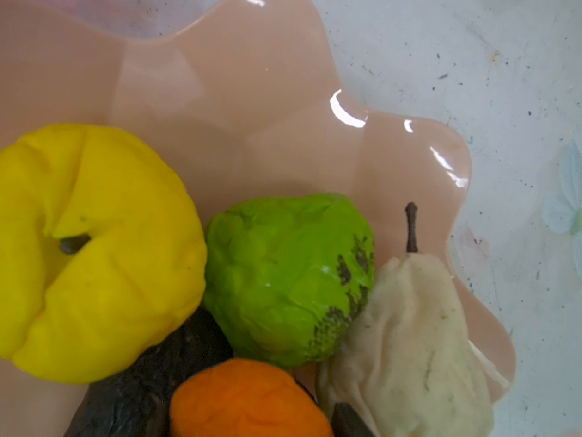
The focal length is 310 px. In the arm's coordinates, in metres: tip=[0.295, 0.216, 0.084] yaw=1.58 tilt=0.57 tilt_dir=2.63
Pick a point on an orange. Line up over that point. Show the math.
Orange: pixel (249, 412)
Going straight down, the gripper lands at: (248, 421)
Gap right in the image ≈ -0.005 m
Gap up in the image ≈ 0.011 m
Image right, in the arm's axes = (cos(yaw), sin(yaw)) = (cos(1.58), sin(1.58)) = (-0.009, 1.000)
Image up, in the arm's axes = (-sin(yaw), cos(yaw)) = (-1.000, -0.009)
Move = gap right × image right + gap up × image up = -0.005 × (-0.009, 1.000) + 0.011 × (-1.000, -0.009) = (-0.011, -0.005) m
Target = tip + move = (0.295, 0.216) + (-0.011, -0.005) = (0.284, 0.211) m
Distance to move = √((-0.011)² + (-0.005)²) = 0.012 m
Lined up already (within 0.02 m)? 0.012 < 0.02, so yes
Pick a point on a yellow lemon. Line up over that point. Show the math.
Yellow lemon: pixel (80, 247)
Going straight down, the gripper lands at: (248, 421)
Gap right in the image ≈ -0.045 m
Gap up in the image ≈ 0.049 m
Image right, in the arm's axes = (cos(yaw), sin(yaw)) = (cos(1.58), sin(1.58)) = (-0.009, 1.000)
Image up, in the arm's axes = (-sin(yaw), cos(yaw)) = (-1.000, -0.009)
Move = gap right × image right + gap up × image up = -0.045 × (-0.009, 1.000) + 0.049 × (-1.000, -0.009) = (-0.049, -0.045) m
Target = tip + move = (0.295, 0.216) + (-0.049, -0.045) = (0.246, 0.171) m
Distance to move = √((-0.049)² + (-0.045)²) = 0.067 m
Lined up already (within 0.02 m)? 0.067 ≥ 0.02, so no
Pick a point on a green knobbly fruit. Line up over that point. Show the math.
Green knobbly fruit: pixel (287, 277)
Going straight down, the gripper lands at: (248, 421)
Gap right in the image ≈ 0.014 m
Gap up in the image ≈ 0.040 m
Image right, in the arm's axes = (cos(yaw), sin(yaw)) = (cos(1.58), sin(1.58)) = (-0.009, 1.000)
Image up, in the arm's axes = (-sin(yaw), cos(yaw)) = (-1.000, -0.009)
Move = gap right × image right + gap up × image up = 0.014 × (-0.009, 1.000) + 0.040 × (-1.000, -0.009) = (-0.040, 0.014) m
Target = tip + move = (0.295, 0.216) + (-0.040, 0.014) = (0.255, 0.230) m
Distance to move = √((-0.040)² + 0.014²) = 0.042 m
Lined up already (within 0.02 m)? 0.042 ≥ 0.02, so no
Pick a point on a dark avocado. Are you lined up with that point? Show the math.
Dark avocado: pixel (124, 412)
Going straight down, the gripper lands at: (248, 421)
Gap right in the image ≈ -0.036 m
Gap up in the image ≈ -0.001 m
Image right, in the arm's axes = (cos(yaw), sin(yaw)) = (cos(1.58), sin(1.58)) = (-0.009, 1.000)
Image up, in the arm's axes = (-sin(yaw), cos(yaw)) = (-1.000, -0.009)
Move = gap right × image right + gap up × image up = -0.036 × (-0.009, 1.000) + (-0.001) × (-1.000, -0.009) = (0.001, -0.036) m
Target = tip + move = (0.295, 0.216) + (0.001, -0.036) = (0.296, 0.180) m
Distance to move = √(0.001² + (-0.036)²) = 0.036 m
Lined up (within 0.02 m)? 0.036 ≥ 0.02, so no
